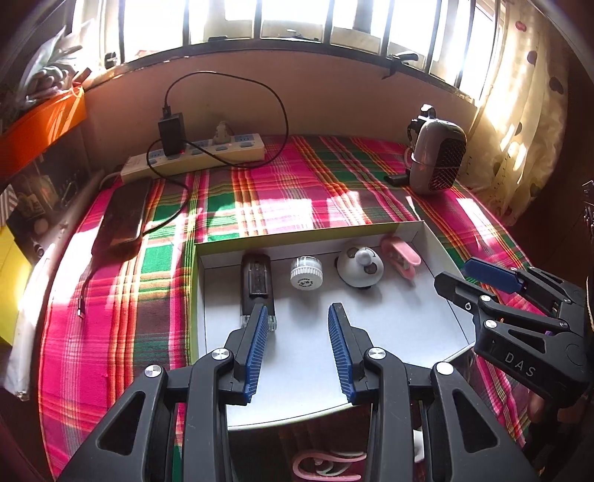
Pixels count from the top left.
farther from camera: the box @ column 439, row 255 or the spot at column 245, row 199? The spot at column 245, row 199.
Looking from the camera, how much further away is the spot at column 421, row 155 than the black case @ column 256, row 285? 11.6 centimetres.
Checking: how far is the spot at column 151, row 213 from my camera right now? 25.7 centimetres.
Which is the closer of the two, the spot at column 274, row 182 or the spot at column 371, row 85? The spot at column 274, row 182.
